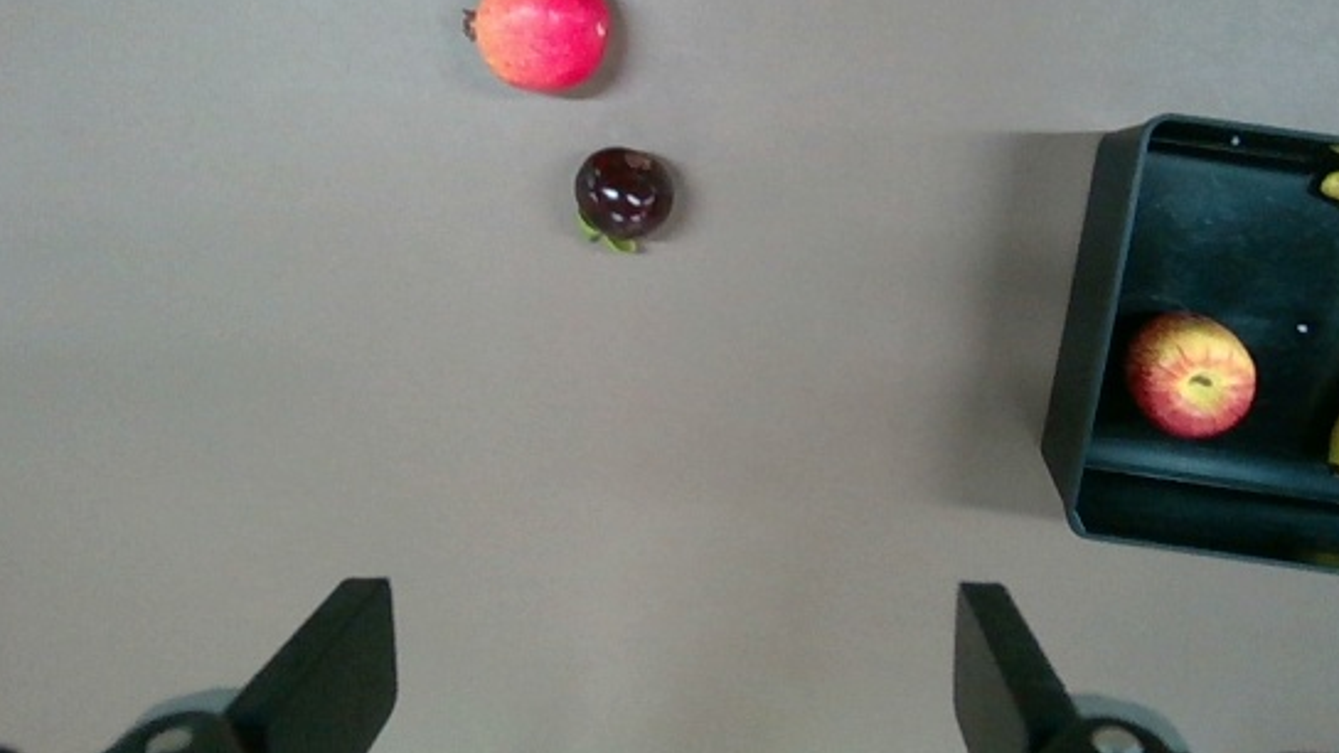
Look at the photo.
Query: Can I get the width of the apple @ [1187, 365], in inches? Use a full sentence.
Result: For the apple @ [1187, 365], the width is 3.0 inches.
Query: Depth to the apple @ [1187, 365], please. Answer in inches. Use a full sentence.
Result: The distance between the lens and the apple @ [1187, 365] is 22.0 inches.
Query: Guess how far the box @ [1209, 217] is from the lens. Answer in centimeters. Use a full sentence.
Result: The box @ [1209, 217] lies at roughly 60.9 centimeters from the camera.
